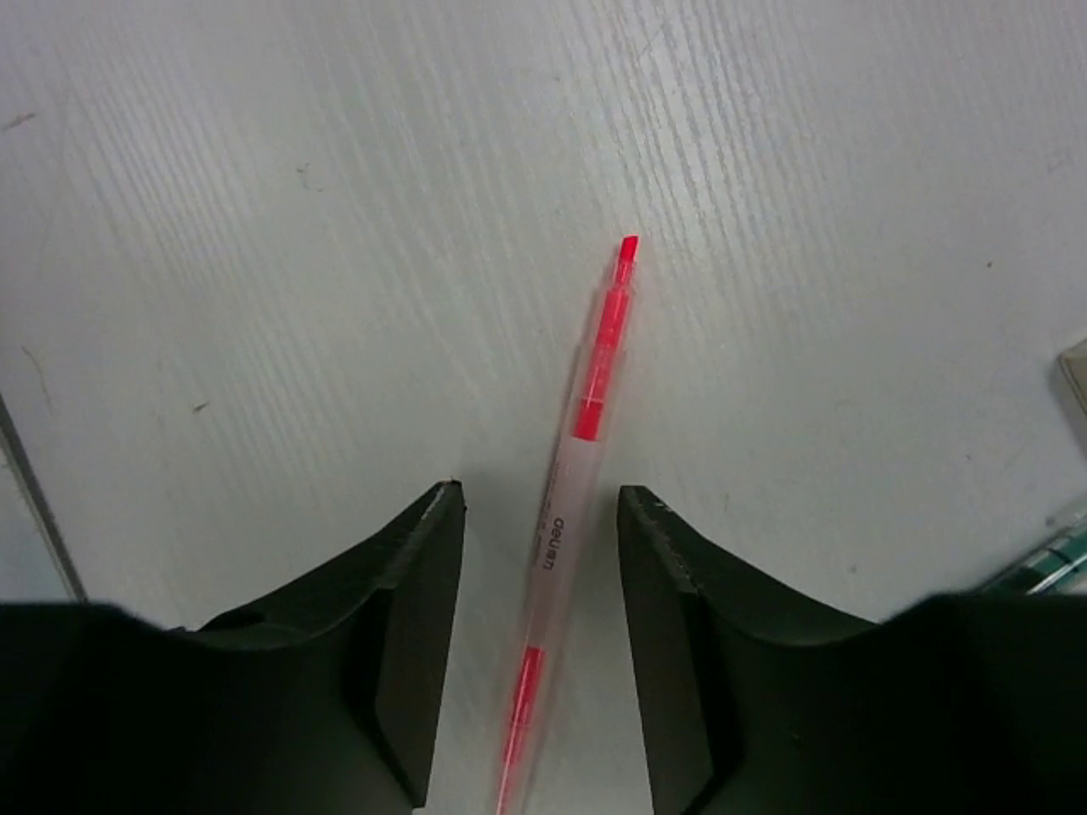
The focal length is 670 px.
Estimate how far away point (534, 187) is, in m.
0.15
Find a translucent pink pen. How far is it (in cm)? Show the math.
Position in the image: (571, 491)
Opposite edges: (541, 520), (587, 529)
Size in the image = √((587 − 541)² + (529 − 520)²) = 47 px
Actual size ≈ 1.1 cm
Depth = focal length × actual size / size in the image = 670 × 1.1 / 47 = 15.7 cm
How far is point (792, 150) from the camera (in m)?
0.15
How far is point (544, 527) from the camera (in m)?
0.15
